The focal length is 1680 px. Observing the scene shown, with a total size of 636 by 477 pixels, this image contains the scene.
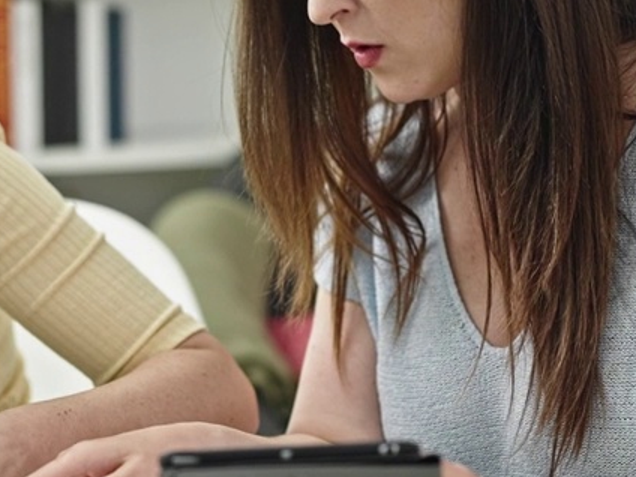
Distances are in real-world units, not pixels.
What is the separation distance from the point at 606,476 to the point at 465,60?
33 cm

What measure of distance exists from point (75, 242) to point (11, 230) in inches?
2.4

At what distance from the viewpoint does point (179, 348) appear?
152 centimetres

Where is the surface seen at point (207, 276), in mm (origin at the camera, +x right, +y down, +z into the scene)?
(-191, 67, 2933)

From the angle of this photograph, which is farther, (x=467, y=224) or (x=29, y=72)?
(x=29, y=72)

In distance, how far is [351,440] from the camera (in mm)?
1461

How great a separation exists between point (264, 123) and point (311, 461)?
1.91 ft

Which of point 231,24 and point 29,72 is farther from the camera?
point 29,72

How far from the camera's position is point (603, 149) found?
1.28 meters

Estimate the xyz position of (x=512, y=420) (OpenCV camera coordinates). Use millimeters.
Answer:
(152, 144, 1376)

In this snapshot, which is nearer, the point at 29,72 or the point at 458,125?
the point at 458,125

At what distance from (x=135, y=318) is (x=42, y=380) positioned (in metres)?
0.33

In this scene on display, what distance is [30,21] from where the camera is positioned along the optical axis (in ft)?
9.89

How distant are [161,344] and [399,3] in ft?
1.37

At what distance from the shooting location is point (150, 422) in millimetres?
1411

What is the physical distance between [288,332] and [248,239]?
0.22 m

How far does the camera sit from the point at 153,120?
3.39 metres

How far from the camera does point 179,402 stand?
1.45m

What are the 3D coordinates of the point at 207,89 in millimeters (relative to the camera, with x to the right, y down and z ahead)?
(-224, -305, 3430)

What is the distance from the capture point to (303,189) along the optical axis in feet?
4.82

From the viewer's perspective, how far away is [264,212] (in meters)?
1.49
